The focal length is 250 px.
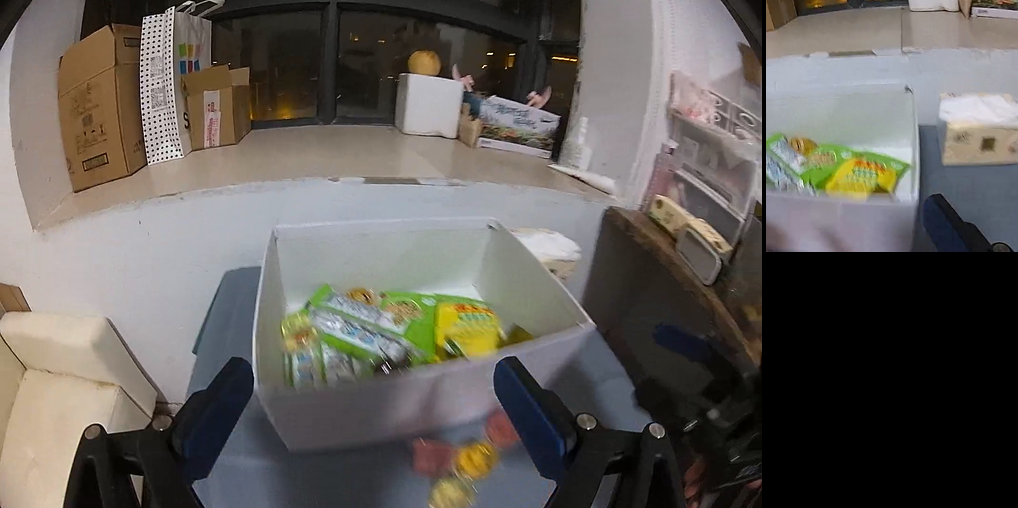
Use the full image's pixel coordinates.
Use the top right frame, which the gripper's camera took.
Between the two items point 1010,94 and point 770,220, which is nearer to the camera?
point 770,220

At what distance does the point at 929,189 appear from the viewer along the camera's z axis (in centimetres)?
34.4

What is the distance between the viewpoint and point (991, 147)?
0.35 m

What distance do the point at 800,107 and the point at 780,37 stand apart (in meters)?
0.38

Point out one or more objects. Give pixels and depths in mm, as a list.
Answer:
- packets (820,165): 347 mm
- tissue box (982,130): 337 mm

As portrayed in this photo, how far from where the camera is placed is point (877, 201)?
0.18 meters

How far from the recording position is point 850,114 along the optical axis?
37.9cm

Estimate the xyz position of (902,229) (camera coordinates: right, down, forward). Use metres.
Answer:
(0.013, 0.086, 0.203)

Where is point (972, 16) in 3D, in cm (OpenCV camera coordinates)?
(25.3, -30.6, 66.6)

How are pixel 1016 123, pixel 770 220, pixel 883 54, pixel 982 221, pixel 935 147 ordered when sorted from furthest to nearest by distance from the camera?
pixel 883 54, pixel 935 147, pixel 1016 123, pixel 982 221, pixel 770 220

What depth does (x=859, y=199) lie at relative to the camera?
18.5 cm

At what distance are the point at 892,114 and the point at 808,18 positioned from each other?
0.67 meters

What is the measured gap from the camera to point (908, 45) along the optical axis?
460 mm

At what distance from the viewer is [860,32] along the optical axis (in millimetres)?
575

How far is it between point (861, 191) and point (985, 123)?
0.615 ft

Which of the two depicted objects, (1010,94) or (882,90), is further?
(1010,94)

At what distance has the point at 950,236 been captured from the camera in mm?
88

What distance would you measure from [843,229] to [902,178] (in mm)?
161
